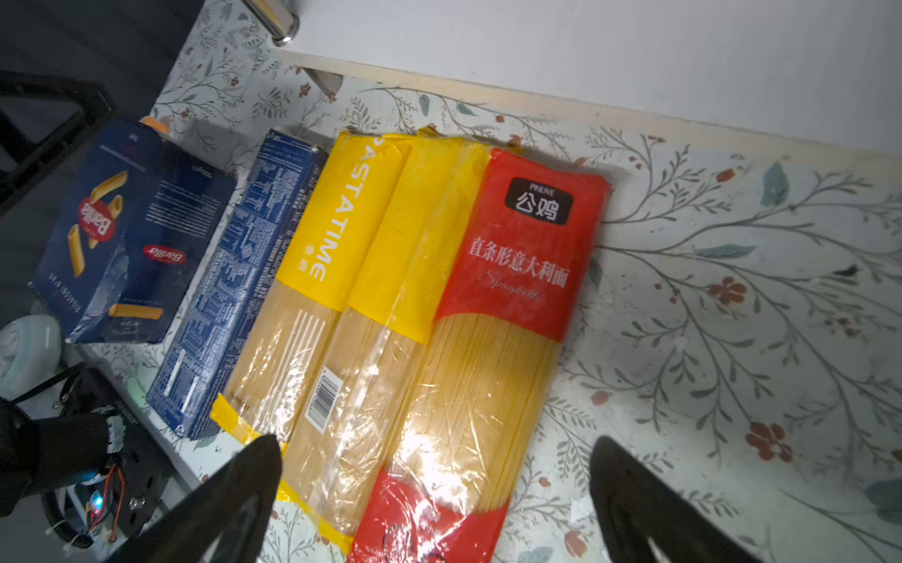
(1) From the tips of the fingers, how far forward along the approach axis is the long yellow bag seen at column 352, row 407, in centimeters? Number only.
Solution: 9.8
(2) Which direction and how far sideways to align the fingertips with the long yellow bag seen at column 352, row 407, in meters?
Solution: 0.061 left
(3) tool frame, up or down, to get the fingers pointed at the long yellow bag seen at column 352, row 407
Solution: down
